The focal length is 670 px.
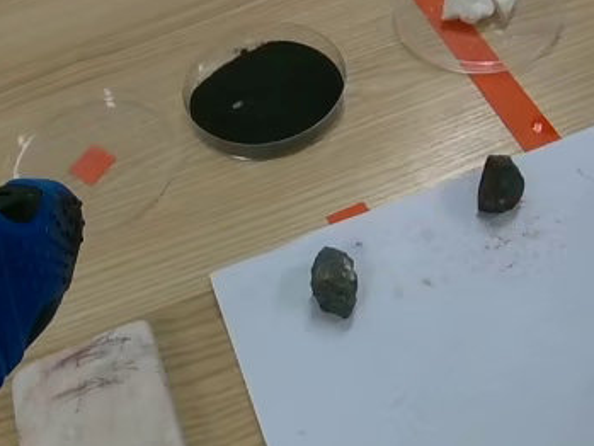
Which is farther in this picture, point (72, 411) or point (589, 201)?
point (589, 201)

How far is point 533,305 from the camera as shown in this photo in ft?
0.93

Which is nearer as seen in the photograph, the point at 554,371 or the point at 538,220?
the point at 554,371

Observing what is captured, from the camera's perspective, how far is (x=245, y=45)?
386mm

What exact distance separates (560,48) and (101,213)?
0.26 meters

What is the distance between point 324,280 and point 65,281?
0.585 ft

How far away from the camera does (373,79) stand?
0.36m

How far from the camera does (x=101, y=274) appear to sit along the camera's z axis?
1.035 ft

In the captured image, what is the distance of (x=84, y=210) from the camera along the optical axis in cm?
33.7

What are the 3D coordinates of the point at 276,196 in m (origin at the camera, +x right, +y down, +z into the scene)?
(-0.010, -0.013, 0.328)

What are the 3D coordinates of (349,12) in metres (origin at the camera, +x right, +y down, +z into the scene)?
(0.031, -0.124, 0.392)

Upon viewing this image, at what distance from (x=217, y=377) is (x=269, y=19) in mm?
219

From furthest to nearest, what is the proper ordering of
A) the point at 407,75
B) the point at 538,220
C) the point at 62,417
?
the point at 407,75
the point at 538,220
the point at 62,417

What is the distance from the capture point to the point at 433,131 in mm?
339

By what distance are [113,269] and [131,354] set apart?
54mm

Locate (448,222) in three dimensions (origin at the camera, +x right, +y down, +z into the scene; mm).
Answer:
(69, 0, 310)

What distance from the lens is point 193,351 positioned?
290 millimetres

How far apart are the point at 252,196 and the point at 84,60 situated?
150mm

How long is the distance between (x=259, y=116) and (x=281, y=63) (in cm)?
3.9

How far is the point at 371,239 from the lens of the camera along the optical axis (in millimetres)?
310

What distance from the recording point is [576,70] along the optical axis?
35.0 centimetres

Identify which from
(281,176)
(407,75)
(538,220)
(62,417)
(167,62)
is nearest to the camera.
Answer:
(62,417)

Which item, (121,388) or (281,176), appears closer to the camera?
(121,388)
